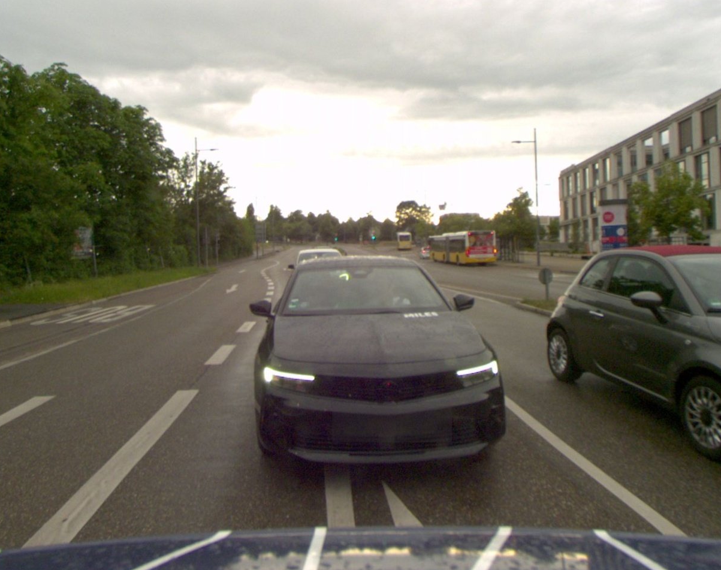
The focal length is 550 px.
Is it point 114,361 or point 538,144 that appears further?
point 538,144

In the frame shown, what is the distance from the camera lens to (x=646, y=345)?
472 cm

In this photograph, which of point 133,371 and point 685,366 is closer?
point 685,366

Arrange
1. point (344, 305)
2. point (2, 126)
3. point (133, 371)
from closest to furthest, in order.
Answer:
point (344, 305) < point (133, 371) < point (2, 126)

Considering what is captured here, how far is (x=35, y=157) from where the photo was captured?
25000 mm

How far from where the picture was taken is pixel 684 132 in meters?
57.3

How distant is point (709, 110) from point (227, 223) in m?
50.7

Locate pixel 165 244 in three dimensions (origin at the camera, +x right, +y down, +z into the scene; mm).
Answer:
(-16476, -3455, 44311)

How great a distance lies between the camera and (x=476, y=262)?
48235 millimetres

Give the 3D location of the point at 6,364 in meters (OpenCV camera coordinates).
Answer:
(-5.99, 1.32, 8.82)

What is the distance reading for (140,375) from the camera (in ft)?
24.7

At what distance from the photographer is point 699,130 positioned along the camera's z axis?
177 ft

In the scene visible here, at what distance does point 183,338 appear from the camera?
427 inches

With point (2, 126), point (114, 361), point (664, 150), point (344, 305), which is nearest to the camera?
point (344, 305)

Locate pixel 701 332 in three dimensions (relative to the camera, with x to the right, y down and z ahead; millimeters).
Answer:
(2456, 333, 4205)

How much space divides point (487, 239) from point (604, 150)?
41960mm

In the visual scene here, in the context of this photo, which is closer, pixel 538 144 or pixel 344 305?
pixel 344 305

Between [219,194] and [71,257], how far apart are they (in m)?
38.8

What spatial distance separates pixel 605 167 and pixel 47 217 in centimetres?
7444

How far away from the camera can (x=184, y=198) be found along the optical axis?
53.8 metres

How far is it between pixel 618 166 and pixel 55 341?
76747mm

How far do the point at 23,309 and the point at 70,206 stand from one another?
1424 centimetres

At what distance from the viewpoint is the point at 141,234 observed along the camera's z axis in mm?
38956
